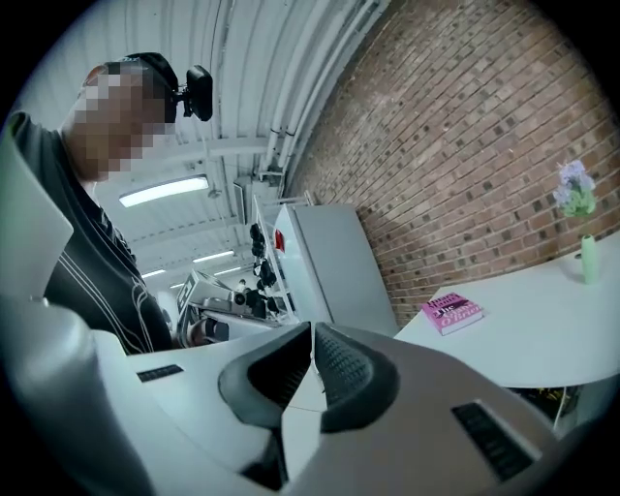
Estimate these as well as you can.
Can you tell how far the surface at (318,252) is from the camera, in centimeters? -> 88.4 centimeters
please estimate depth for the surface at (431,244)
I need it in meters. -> 0.729 meters
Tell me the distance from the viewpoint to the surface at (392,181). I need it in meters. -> 0.852 meters
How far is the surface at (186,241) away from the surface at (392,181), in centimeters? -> 438.8 centimeters
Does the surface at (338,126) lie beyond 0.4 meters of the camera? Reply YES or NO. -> YES
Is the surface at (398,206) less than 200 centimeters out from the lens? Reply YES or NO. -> YES
